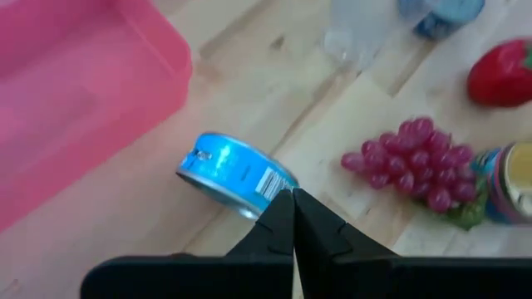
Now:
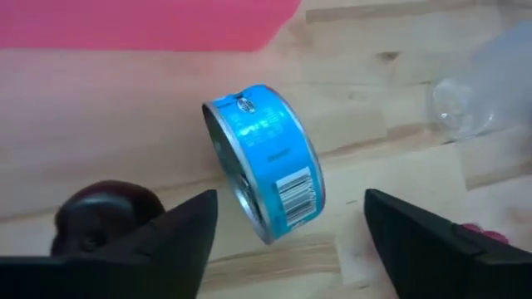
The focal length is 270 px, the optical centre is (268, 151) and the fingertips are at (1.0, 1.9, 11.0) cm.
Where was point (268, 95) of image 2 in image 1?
[213, 140]
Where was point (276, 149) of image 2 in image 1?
[241, 170]
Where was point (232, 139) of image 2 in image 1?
[210, 183]
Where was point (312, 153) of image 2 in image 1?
[265, 156]
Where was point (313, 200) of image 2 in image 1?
[287, 183]
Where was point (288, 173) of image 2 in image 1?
[259, 179]
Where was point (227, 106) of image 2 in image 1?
[193, 164]
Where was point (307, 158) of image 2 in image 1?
[264, 161]
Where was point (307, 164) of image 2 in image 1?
[266, 165]
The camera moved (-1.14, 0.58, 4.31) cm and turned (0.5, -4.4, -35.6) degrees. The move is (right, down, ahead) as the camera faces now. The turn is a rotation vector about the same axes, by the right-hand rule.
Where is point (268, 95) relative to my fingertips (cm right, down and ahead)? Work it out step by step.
Match in image 1: (213, 140)
Lens distortion: small
With the camera's turn undone = (213, 140) rotated by (-0.5, 4.4, 35.6) degrees = (249, 119)
Disparity in y = 119 − 95 = 24 px
Pixels from centre = 119 − 151 = -32 px
Depth = (focal length × move down − pixels from centre × move ahead) ÷ disparity = (270 × 0.58 − (-32) × 4.31) ÷ 24 = (156.6 − (-137.92)) ÷ 24 = 294.52 ÷ 24 = 12.3 cm
Right of the camera = (x − centre x) × depth ÷ focal length = (268 − 268) × 12.3 ÷ 270 = 0.0 cm
Down from the camera = (y − centre y) × depth ÷ focal length = (95 − 151) × 12.3 ÷ 270 = -2.6 cm
Offset = (right, down, depth) − fingertips = (0.0, -2.6, 12.3) − (1.0, 1.9, 11.0) = (-1.0, -4.5, 1.3) cm
Would closing now pinch that exact spot? no
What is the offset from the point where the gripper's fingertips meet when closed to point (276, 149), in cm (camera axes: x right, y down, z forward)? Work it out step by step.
Match in image 1: (241, 170)
Lens distortion: small
With the camera's turn undone = (241, 170) rotated by (-0.5, 4.4, 35.6) degrees = (254, 159)
Disparity in x = 254 − 276 = -22 px
Pixels from centre = 254 − 268 = -14 px
Depth = (focal length × move right − pixels from centre × move ahead) ÷ disparity = (270 × (-1.14) − (-14) × 4.31) ÷ (-22) = (-307.8 − (-60.34)) ÷ (-22) = -247.46 ÷ (-22) = 11.2 cm
Right of the camera = (x − centre x) × depth ÷ focal length = (276 − 268) × 11.2 ÷ 270 = 0.3 cm
Down from the camera = (y − centre y) × depth ÷ focal length = (149 − 151) × 11.2 ÷ 270 = -0.1 cm
Offset = (right, down, depth) − fingertips = (0.3, -0.1, 11.2) − (1.0, 1.9, 11.0) = (-0.7, -2.0, 0.2) cm
Would closing now pinch that exact spot? maybe
